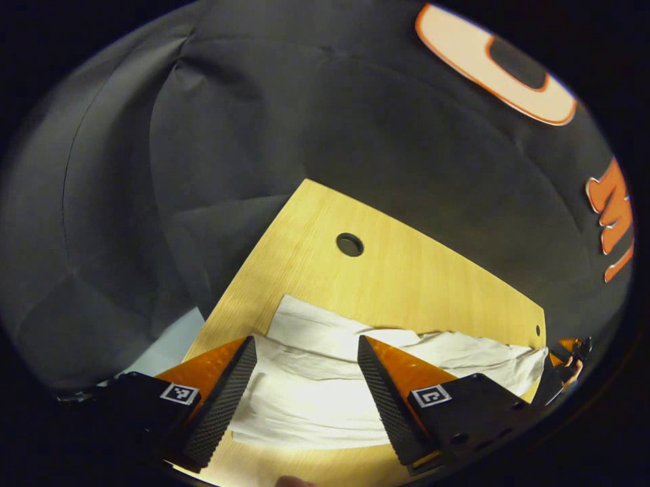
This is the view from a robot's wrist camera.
From where the picture was taken, the spot at pixel [285, 335] is about 26.2 centimetres away.
The spot at pixel [313, 174] lies at a distance from the spot at pixel [372, 134] of about 18.7 centimetres.
The depth of the spot at pixel [313, 174] is 49.2 centimetres.
Depth comparison of the spot at pixel [372, 134] and the spot at pixel [380, 245]: the farther is the spot at pixel [380, 245].
